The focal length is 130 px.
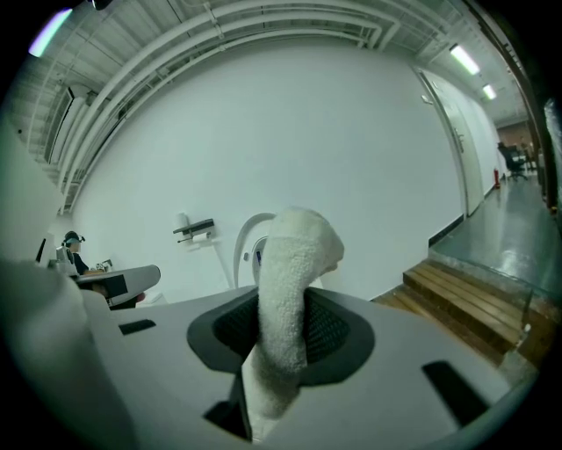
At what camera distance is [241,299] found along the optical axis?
0.260 feet

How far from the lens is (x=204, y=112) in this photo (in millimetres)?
752

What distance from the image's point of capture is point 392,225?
2.739 feet

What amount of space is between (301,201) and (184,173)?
858 mm

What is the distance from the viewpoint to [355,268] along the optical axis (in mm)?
867

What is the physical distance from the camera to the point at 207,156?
31.10 inches

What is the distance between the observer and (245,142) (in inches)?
30.82

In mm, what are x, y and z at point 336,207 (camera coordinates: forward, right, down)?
(827, 353, -97)

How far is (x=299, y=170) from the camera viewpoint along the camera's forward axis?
2.633 feet

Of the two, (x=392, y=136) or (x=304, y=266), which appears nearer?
(x=304, y=266)

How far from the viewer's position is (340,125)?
765mm

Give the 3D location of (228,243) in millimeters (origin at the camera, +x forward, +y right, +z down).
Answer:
(849, -363, 137)

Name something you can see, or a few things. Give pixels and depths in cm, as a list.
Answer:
- white cloth [294, 264]: 8.9 cm

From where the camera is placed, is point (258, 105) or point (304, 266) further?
point (258, 105)

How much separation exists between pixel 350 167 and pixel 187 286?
5.062 feet

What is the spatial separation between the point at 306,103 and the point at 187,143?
92.3 centimetres

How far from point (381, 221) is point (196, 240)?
1.277 meters
